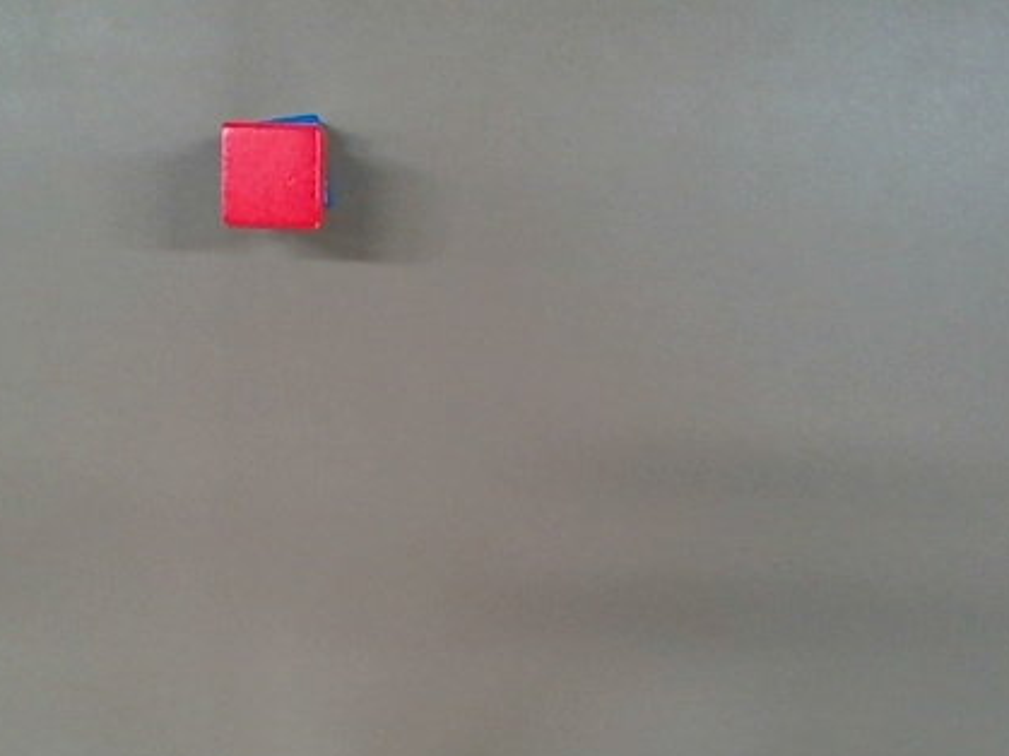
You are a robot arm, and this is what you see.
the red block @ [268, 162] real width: 0.05 m
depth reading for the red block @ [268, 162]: 0.47 m
